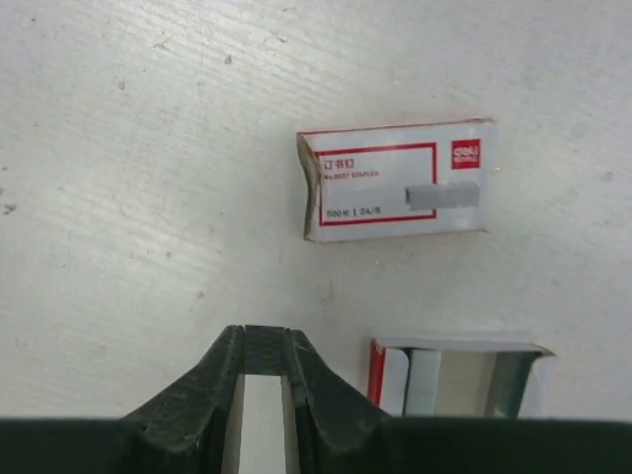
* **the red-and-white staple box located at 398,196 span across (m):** 0.038
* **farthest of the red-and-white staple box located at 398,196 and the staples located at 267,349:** red-and-white staple box
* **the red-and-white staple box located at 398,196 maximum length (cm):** 6.4
